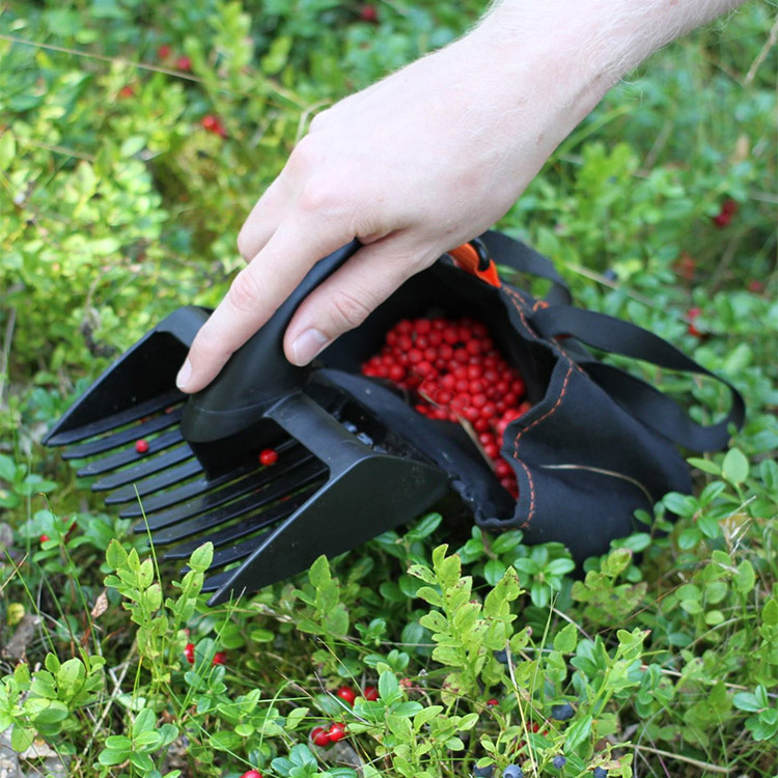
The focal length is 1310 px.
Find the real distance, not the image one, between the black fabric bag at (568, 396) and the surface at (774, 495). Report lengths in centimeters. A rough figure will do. roughly 11 cm
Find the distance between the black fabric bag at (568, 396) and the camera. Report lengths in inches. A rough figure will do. roughly 23 in
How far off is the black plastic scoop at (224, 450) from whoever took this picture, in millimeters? roughly 572 mm
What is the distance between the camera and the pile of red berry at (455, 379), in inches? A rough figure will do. roughly 26 in
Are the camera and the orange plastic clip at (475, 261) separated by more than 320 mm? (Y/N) Y
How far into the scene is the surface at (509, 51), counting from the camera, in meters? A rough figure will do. roughly 0.53 m
